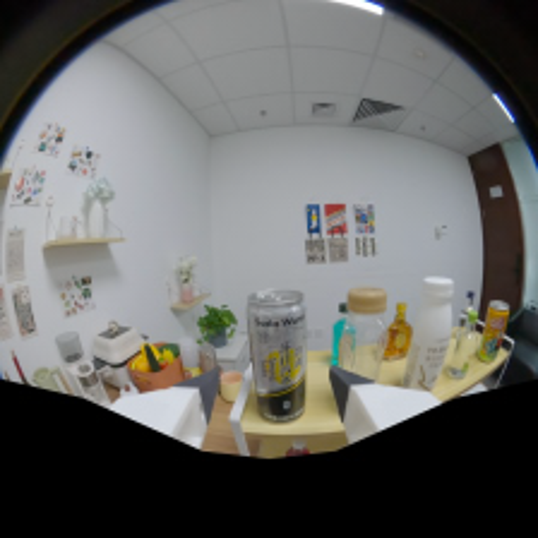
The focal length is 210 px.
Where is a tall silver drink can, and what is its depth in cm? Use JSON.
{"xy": [277, 354], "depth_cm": 17.0}
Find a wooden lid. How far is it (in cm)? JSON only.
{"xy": [366, 301], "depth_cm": 16.7}
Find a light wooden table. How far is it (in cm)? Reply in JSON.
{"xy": [315, 414], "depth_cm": 19.2}
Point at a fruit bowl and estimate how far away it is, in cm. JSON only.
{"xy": [150, 363], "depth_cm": 53.6}
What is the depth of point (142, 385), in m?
0.548
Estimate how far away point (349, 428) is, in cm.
8.0
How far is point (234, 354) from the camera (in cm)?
126.9
